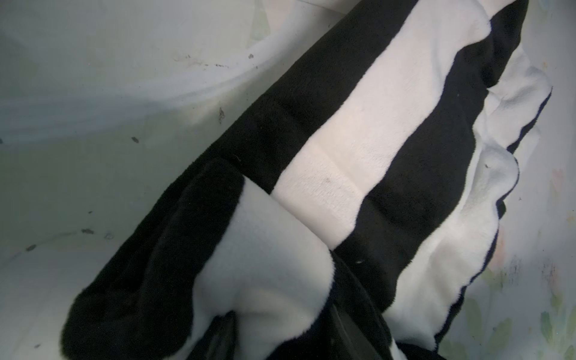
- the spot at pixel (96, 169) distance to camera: 10.0 cm
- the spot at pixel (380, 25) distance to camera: 12.0 cm
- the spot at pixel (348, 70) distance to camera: 11.7 cm
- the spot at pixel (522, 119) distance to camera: 19.7 cm
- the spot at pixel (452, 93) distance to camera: 15.8 cm
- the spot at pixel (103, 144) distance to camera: 10.1 cm
